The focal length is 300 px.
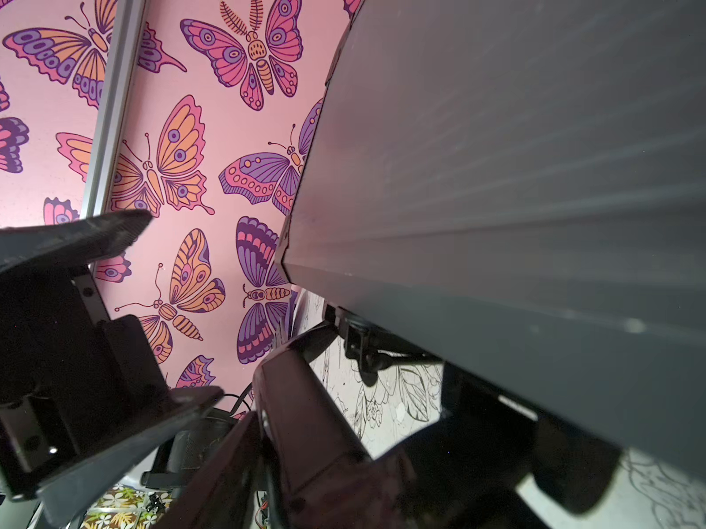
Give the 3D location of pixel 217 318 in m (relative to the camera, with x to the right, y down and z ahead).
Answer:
(-0.307, 0.112, 0.667)

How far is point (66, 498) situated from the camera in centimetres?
12.4

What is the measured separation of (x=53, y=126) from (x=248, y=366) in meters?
0.568

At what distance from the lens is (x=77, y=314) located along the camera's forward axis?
16.3 centimetres

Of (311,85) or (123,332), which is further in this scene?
(311,85)

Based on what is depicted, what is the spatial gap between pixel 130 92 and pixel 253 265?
35.8 cm

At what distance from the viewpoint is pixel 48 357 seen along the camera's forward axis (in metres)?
0.144

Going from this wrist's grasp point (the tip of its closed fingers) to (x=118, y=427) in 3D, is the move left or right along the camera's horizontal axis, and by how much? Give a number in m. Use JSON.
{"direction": "left", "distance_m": 0.125}

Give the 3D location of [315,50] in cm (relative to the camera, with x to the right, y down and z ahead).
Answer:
(-7.3, -38.3, 56.3)

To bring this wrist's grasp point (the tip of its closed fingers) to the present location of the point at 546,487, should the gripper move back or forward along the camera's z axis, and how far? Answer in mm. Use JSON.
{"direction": "back", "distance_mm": 38}

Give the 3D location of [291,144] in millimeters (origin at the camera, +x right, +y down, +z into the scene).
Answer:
(-127, -229, 600)

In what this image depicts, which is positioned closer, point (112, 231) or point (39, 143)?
point (112, 231)

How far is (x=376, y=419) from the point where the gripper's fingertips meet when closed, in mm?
169

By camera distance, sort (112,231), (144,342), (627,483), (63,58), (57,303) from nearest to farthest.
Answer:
1. (627,483)
2. (112,231)
3. (57,303)
4. (144,342)
5. (63,58)

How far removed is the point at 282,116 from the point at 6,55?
1.407 ft

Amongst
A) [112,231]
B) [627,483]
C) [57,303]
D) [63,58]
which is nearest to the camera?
[627,483]

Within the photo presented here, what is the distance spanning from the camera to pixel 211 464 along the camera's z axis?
73mm

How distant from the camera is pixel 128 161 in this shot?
0.534m

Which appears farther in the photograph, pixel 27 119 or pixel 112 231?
pixel 27 119

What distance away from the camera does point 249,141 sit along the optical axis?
578 mm

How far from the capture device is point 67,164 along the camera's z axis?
513mm

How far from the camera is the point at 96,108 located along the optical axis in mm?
500

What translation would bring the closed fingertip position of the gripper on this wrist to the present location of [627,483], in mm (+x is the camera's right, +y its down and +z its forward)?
(94, 20, 8)

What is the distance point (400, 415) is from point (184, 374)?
643 mm

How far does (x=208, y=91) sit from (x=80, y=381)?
533 millimetres

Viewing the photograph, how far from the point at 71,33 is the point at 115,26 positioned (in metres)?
0.080

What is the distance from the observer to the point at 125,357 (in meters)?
0.171
